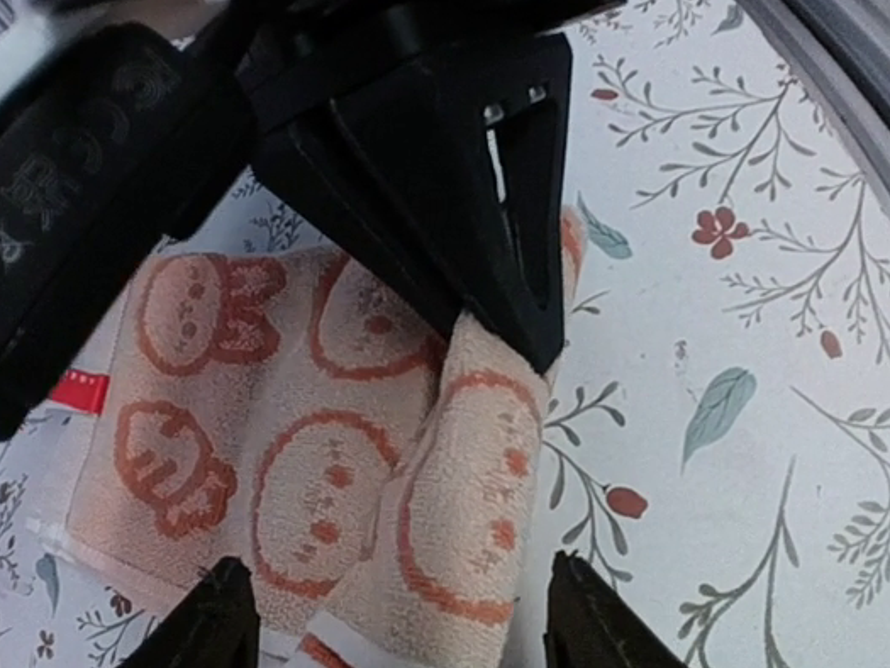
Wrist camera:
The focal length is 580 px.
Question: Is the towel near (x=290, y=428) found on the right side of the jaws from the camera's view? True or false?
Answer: false

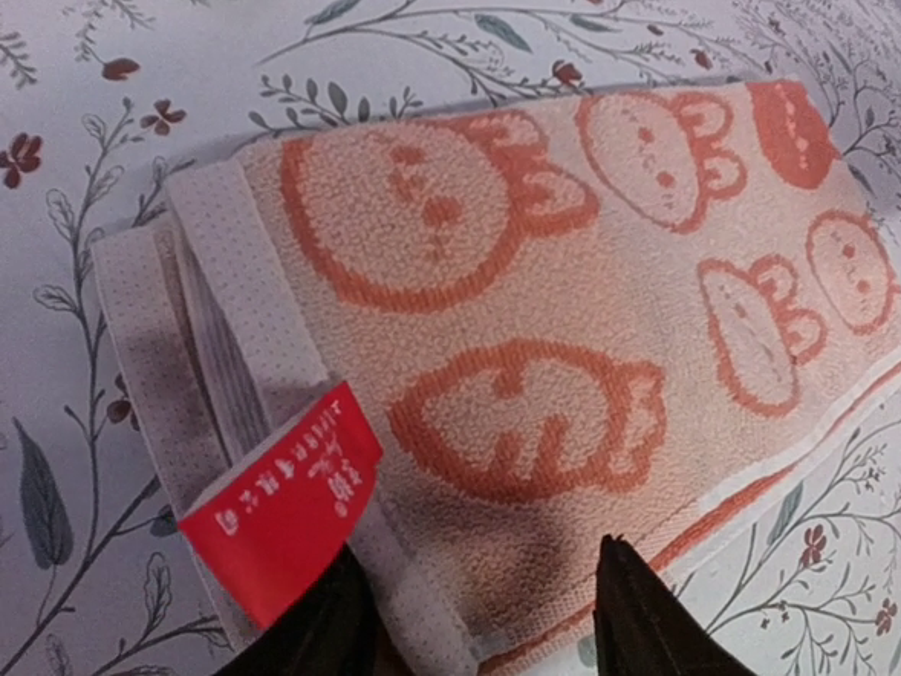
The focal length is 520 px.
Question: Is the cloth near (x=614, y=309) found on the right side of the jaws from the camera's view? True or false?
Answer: true

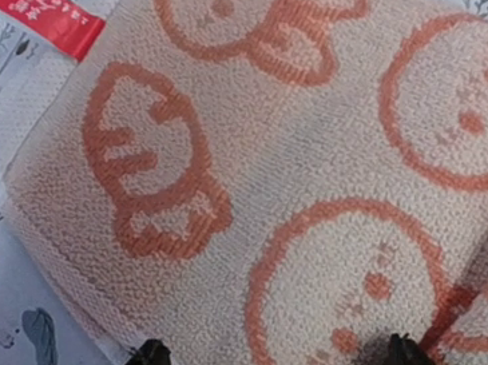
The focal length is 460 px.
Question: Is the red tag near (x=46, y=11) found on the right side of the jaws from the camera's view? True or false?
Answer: false

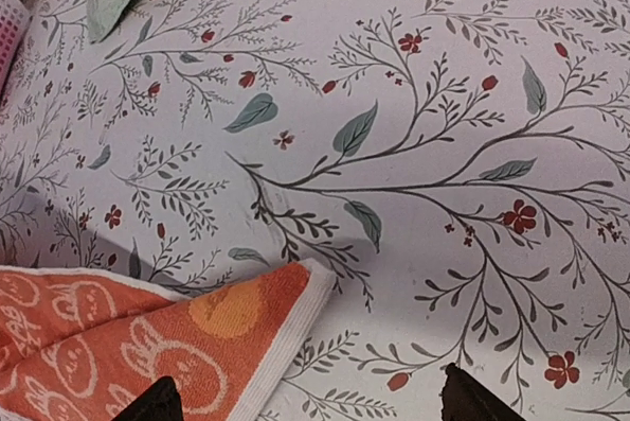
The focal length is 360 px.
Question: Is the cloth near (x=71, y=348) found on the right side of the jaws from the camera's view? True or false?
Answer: false

